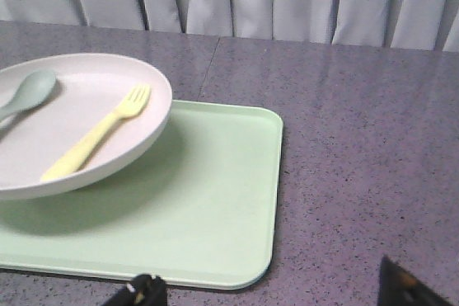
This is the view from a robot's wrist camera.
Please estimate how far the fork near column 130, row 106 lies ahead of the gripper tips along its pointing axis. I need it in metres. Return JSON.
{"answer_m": 0.35}
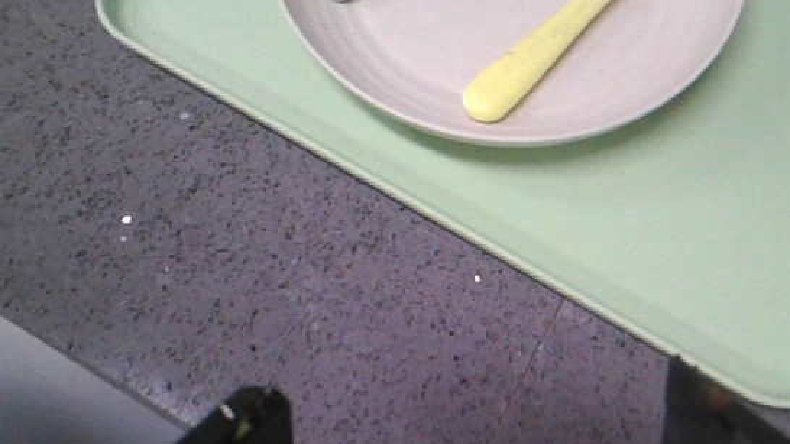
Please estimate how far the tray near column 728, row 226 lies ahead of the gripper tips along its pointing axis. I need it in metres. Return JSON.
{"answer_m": 0.20}
